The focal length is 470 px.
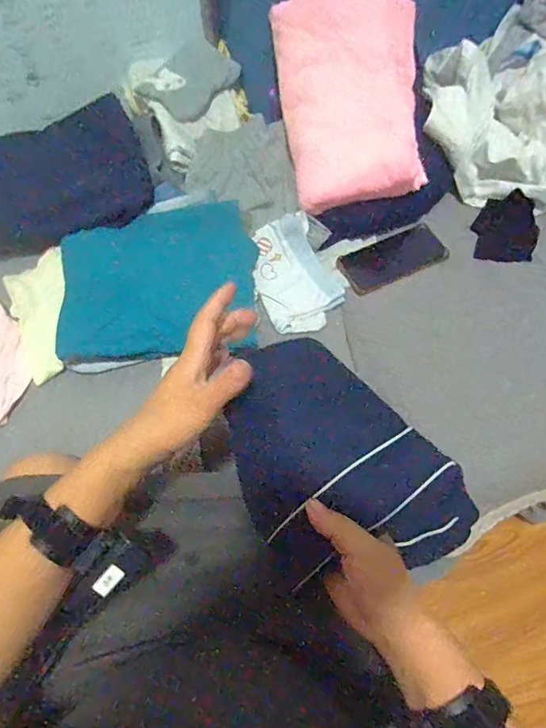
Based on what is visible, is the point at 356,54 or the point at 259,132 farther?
the point at 259,132

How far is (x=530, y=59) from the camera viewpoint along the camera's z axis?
2.723 feet

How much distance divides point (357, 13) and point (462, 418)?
1.944 ft

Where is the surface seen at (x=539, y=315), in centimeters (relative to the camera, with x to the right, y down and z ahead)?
(37.0, -6.5, 67.1)

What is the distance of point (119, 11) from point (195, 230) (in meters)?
0.486

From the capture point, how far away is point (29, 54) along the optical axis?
0.850 metres

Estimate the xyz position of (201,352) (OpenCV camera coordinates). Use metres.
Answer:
(-0.059, -0.009, 0.381)

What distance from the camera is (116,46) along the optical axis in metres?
0.897

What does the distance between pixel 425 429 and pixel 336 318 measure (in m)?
0.198

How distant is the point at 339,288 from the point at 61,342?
39.5 cm

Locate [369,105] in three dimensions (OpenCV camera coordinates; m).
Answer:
(0.136, -0.364, 0.697)

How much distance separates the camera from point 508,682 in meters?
0.835

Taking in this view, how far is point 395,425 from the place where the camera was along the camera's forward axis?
1.325ft

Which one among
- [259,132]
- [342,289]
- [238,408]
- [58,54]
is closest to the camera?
[238,408]

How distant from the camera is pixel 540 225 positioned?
2.469 ft

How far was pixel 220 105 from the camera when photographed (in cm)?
81.3

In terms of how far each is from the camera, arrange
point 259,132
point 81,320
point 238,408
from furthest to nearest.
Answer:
1. point 259,132
2. point 81,320
3. point 238,408

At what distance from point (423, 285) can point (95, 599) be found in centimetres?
59.1

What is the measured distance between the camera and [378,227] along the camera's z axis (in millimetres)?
739

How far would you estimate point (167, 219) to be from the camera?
686 millimetres

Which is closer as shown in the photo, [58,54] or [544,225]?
[544,225]

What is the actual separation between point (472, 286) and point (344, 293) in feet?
0.608

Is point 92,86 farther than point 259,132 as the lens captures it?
Yes
